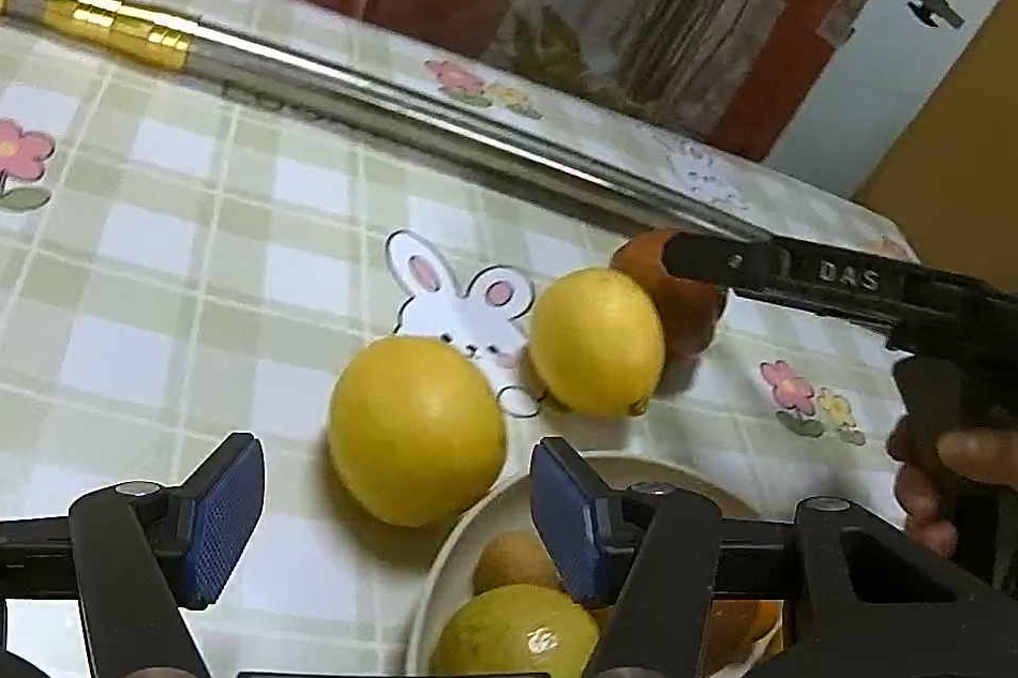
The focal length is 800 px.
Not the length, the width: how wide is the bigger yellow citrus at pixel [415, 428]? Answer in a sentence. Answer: The bigger yellow citrus at pixel [415, 428] measures 2.1 in across.
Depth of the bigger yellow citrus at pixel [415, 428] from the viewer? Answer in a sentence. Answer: The camera's distance to the bigger yellow citrus at pixel [415, 428] comes out to 8.6 in.
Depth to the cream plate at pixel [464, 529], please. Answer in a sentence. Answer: The cream plate at pixel [464, 529] appears at a camera distance of 8.6 in.
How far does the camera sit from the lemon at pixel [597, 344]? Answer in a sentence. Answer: The distance from the camera to the lemon at pixel [597, 344] is 11.4 in.
